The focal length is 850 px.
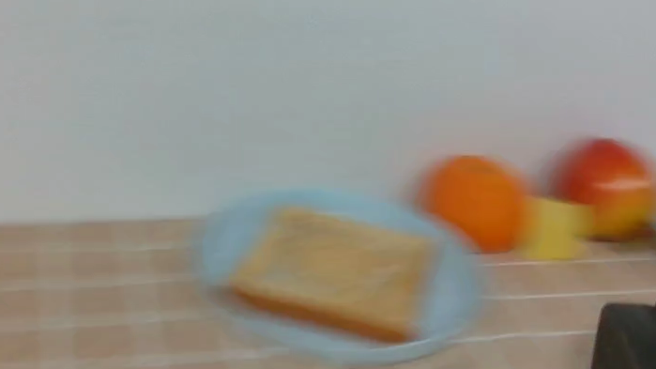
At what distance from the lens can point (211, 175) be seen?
600 mm

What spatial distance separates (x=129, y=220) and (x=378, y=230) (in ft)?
0.598

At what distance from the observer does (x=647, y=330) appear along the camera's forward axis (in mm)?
106

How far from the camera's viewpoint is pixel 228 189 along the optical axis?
608mm

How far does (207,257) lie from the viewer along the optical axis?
545mm

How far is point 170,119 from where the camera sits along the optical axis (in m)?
0.572

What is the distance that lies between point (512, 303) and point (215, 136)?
0.233 m

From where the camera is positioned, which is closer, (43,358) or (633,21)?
(43,358)

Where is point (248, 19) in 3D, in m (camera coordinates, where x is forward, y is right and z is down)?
(0.549, -0.052, -0.108)

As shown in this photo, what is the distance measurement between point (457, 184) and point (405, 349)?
0.527 ft

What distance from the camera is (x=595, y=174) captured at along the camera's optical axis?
0.622 m

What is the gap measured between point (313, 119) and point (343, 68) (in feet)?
0.140

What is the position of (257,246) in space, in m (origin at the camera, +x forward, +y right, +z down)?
(0.536, -0.044, 0.039)

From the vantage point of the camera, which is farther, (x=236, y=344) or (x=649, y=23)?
(x=649, y=23)

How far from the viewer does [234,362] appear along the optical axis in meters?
0.479

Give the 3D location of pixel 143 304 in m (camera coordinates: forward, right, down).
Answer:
(0.516, -0.112, 0.073)

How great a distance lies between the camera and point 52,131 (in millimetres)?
558

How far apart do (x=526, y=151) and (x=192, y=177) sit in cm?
25.6

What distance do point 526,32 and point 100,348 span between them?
1.171ft

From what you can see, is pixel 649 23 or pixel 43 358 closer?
pixel 43 358

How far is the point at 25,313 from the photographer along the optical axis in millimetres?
495
